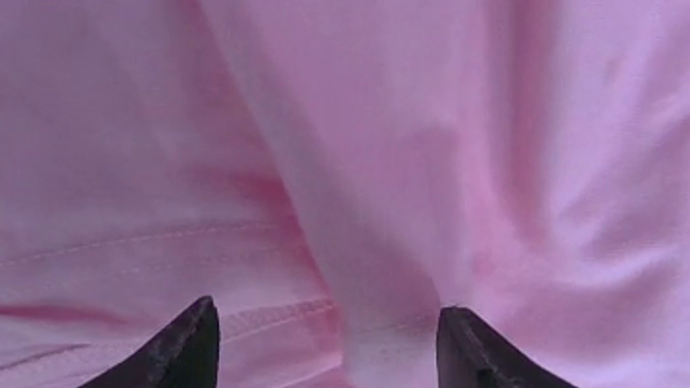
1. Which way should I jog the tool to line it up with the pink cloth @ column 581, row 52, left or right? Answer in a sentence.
To bring the tool in line with the pink cloth @ column 581, row 52, nudge it right.
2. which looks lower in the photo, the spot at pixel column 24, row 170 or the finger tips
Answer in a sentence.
The finger tips are lower in the photo.
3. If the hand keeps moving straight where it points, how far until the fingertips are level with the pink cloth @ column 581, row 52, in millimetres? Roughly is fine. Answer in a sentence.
In the gripper's forward direction, the gap from the tips to the pink cloth @ column 581, row 52 measures 42 millimeters.
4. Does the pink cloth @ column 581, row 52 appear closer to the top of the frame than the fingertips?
Yes.
